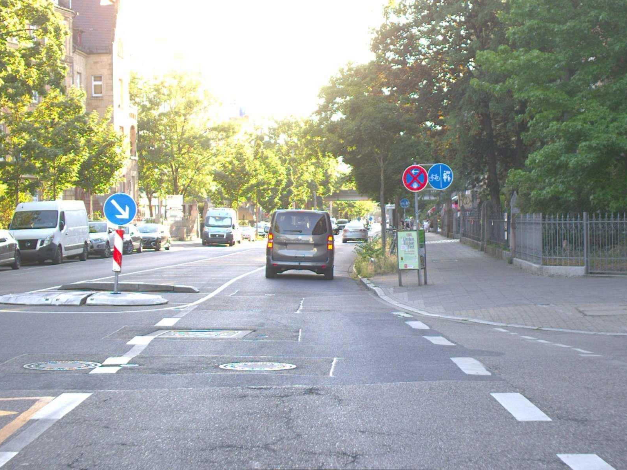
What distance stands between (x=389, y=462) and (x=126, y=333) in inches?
387

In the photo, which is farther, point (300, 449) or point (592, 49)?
point (592, 49)

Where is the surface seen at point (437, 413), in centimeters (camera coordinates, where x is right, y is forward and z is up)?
(97, 1045, -138)

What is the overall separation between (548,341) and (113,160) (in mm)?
53261

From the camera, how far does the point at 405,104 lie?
170 feet

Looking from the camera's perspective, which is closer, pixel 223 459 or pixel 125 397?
pixel 223 459

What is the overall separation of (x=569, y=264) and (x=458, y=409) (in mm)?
20944

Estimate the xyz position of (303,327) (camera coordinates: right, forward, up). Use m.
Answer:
(-0.15, 19.23, -1.32)

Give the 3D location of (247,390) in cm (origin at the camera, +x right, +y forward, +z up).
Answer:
(-58, 1191, -137)

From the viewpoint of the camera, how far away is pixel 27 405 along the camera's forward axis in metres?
10.9

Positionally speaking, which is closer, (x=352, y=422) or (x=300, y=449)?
(x=300, y=449)

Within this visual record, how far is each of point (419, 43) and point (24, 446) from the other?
38164 millimetres

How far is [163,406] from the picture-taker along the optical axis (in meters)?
11.0

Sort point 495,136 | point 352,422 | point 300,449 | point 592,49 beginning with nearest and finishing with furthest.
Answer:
point 300,449
point 352,422
point 592,49
point 495,136

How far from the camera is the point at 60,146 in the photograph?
5623 cm

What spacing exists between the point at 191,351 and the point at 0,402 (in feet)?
15.2

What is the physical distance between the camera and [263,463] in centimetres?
840

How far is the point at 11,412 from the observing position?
10.5 m

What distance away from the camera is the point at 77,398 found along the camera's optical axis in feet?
37.4

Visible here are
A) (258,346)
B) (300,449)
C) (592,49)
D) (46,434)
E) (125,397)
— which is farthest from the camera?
(592,49)

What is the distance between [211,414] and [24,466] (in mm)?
2333

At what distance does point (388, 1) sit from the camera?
49.9m

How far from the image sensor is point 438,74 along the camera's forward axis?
4986 cm
